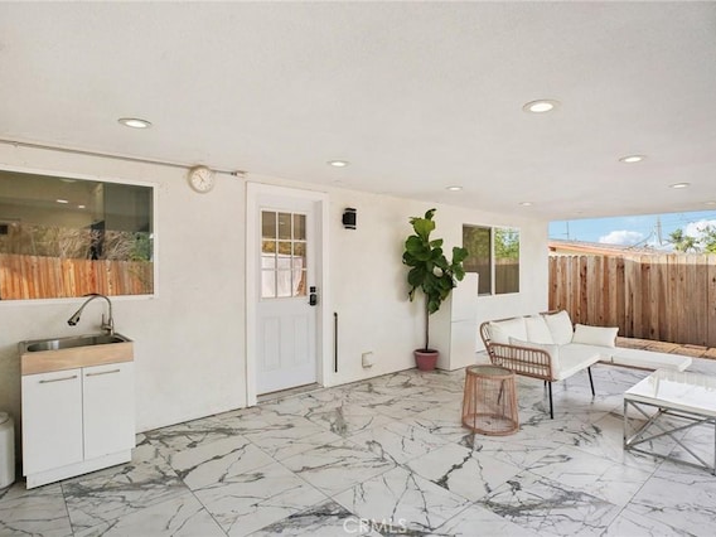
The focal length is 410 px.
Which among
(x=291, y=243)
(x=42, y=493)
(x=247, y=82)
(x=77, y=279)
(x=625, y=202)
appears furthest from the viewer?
(x=625, y=202)

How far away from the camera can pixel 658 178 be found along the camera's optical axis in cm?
405

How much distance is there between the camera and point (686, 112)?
7.73ft

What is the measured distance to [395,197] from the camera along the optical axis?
5387mm

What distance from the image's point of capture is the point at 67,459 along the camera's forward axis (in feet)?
8.92

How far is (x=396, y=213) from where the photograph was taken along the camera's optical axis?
545cm

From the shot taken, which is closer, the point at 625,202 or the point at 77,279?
the point at 77,279

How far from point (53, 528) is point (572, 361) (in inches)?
170

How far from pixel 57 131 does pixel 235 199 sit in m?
1.48

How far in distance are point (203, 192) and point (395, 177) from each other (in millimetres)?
1856

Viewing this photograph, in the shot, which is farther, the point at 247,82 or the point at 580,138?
the point at 580,138

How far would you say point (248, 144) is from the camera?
3.10 m

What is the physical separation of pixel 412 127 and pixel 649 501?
107 inches

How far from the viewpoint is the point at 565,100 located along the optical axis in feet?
7.25

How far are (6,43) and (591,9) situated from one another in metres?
2.25

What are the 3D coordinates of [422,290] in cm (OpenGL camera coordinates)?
(87, -30, -553)

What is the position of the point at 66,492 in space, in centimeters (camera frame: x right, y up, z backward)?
(-183, -141, -260)

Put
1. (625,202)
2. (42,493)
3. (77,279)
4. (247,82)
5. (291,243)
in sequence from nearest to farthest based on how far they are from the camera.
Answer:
(247,82) → (42,493) → (77,279) → (291,243) → (625,202)

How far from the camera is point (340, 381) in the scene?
4846 millimetres

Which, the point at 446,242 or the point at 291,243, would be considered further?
the point at 446,242

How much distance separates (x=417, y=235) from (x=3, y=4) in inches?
174

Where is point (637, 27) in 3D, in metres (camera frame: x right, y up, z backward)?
(1.04, 0.90, -1.53)

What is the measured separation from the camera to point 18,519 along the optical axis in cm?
232
